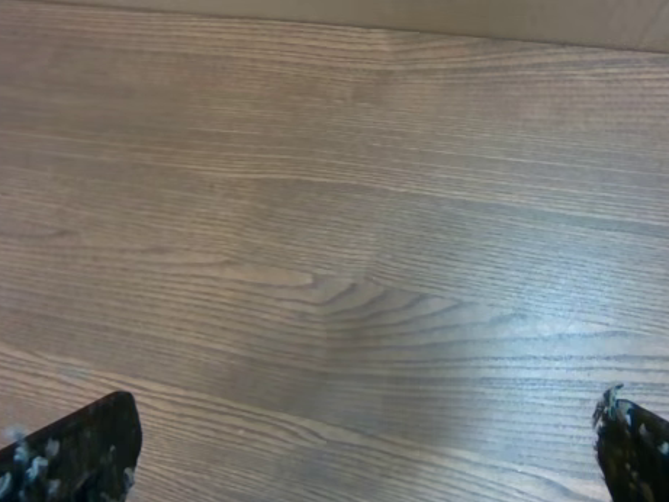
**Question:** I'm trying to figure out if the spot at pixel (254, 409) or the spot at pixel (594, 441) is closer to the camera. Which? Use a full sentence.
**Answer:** Between the spot at pixel (254, 409) and the spot at pixel (594, 441), the one more in the foreground is the spot at pixel (594, 441).

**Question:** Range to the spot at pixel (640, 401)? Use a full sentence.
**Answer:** Relative to the camera, the spot at pixel (640, 401) sits at a depth of 35.0 cm.

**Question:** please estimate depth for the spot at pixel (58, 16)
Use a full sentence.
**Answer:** The photo places the spot at pixel (58, 16) at a depth of 56.4 cm.

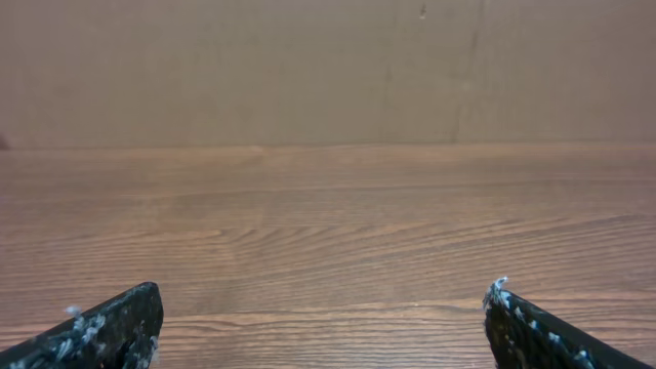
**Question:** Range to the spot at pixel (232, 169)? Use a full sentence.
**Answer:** Relative to the camera, the spot at pixel (232, 169) sits at a depth of 53.8 cm.

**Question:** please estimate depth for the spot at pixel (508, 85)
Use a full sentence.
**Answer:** The photo places the spot at pixel (508, 85) at a depth of 60.9 cm.

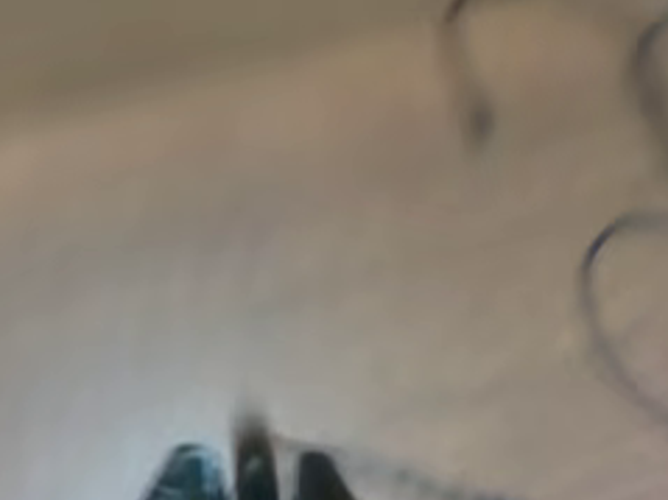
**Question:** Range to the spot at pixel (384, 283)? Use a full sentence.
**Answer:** Relative to the camera, the spot at pixel (384, 283) sits at a depth of 55.4 cm.

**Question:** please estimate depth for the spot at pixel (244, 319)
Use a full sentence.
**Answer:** The photo places the spot at pixel (244, 319) at a depth of 53.7 cm.

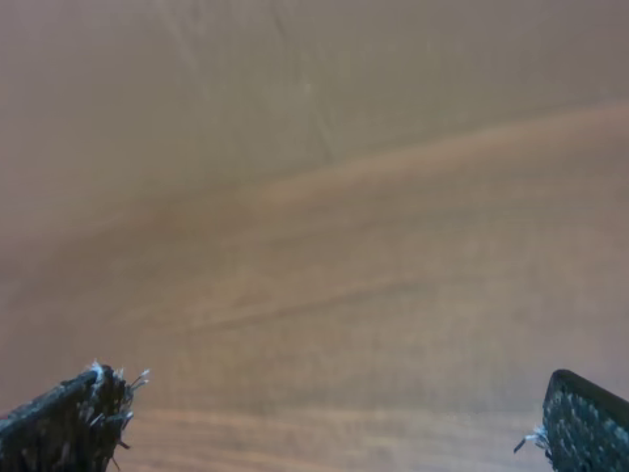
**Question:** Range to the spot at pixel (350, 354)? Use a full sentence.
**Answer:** Relative to the camera, the spot at pixel (350, 354) sits at a depth of 32.9 cm.

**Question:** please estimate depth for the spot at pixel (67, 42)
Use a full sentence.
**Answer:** The photo places the spot at pixel (67, 42) at a depth of 59.4 cm.

